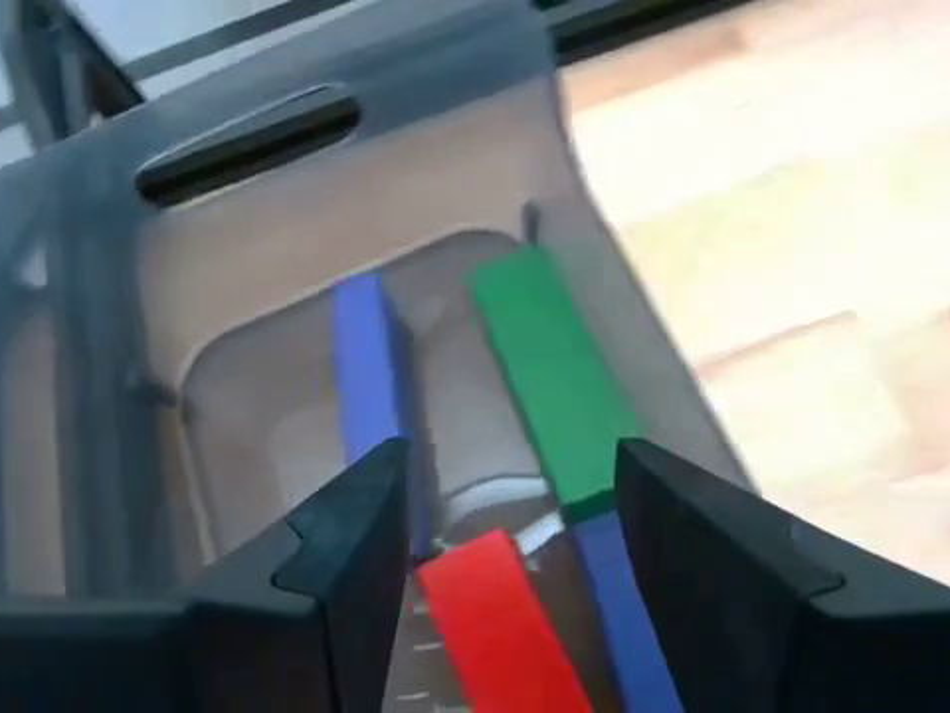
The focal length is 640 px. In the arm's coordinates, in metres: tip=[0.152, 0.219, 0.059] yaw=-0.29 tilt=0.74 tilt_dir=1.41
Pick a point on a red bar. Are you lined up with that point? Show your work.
Red bar: pixel (493, 624)
Where the gripper would land if lowered straight down: (519, 527)
Gap right in the picture: about -0.006 m
Gap up in the picture: about -0.024 m
Picture right, in the arm's axes = (cos(yaw), sin(yaw)) = (cos(-0.29), sin(-0.29)) = (0.958, -0.286)
Picture up, in the arm's axes = (-sin(yaw), cos(yaw)) = (0.286, 0.958)
Move = gap right * picture right + gap up * picture up = -0.006 * (0.958, -0.286) + (-0.024) * (0.286, 0.958) = (-0.013, -0.021) m
New position = tip + move = (0.152, 0.219) + (-0.013, -0.021) = (0.139, 0.198) m
Distance to move = sqrt((-0.013)^2 + (-0.021)^2) = 0.025 m
Lined up (within 0.02 m)? 0.025 >= 0.02, so no
